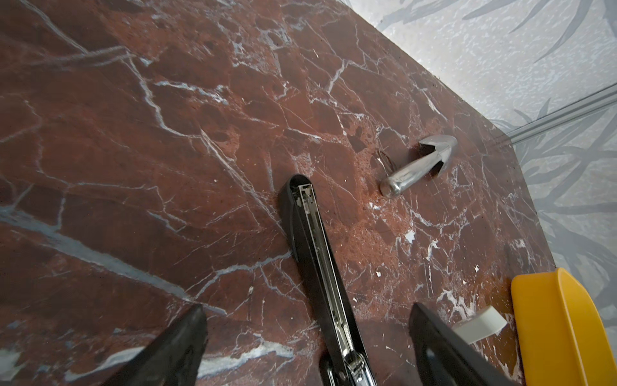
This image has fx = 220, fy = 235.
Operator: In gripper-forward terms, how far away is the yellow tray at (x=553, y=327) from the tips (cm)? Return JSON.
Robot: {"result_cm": 12.7}
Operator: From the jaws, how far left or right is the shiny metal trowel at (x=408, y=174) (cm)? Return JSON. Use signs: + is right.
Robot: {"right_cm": 12.7}
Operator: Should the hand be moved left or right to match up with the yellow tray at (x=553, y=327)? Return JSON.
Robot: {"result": "right"}
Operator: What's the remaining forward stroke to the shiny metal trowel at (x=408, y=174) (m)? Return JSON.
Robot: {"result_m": 0.184}
